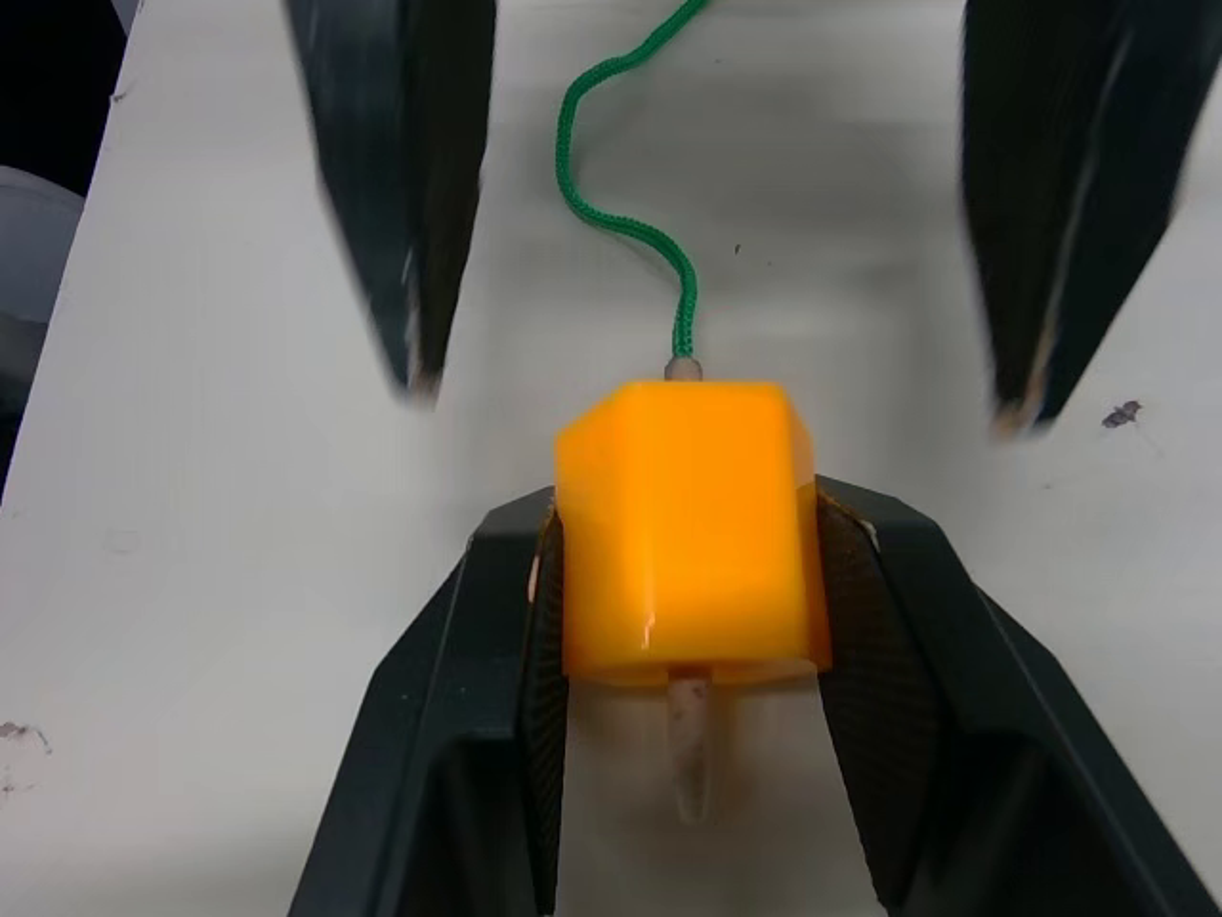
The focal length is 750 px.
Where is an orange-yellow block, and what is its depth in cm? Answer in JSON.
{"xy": [688, 524], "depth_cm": 7.6}
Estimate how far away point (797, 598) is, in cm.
7.4
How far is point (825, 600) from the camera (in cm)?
8.0
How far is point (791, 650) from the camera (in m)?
0.073
